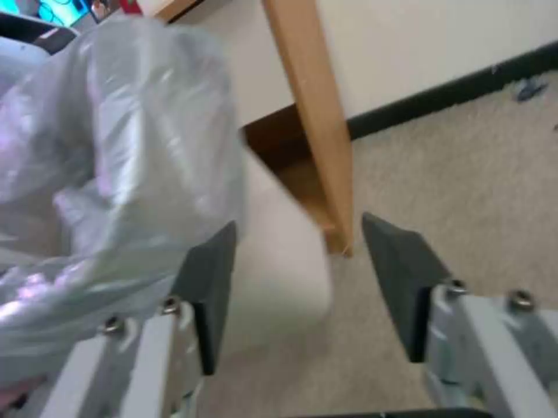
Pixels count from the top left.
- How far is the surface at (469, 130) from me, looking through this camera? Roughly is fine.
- Around 630 mm
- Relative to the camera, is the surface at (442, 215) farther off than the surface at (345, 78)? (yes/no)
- No
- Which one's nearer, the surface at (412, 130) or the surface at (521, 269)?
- The surface at (521, 269)
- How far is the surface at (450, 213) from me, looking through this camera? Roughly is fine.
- Around 539 mm
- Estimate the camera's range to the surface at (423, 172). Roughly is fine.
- Around 620 mm
